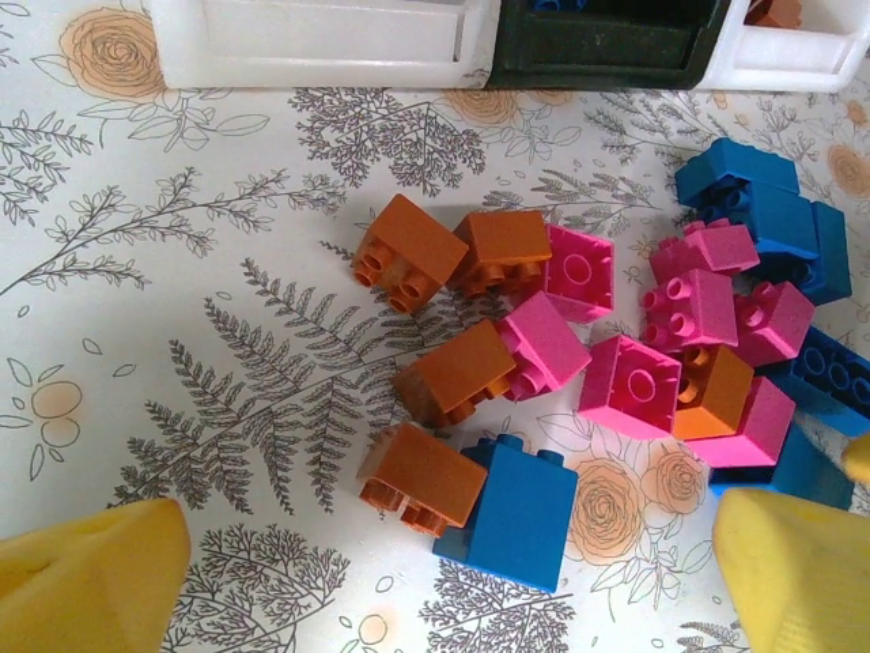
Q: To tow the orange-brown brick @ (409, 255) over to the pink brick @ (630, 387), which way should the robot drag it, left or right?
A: Right.
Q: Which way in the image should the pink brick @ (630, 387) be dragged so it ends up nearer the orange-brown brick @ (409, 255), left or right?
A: Left.
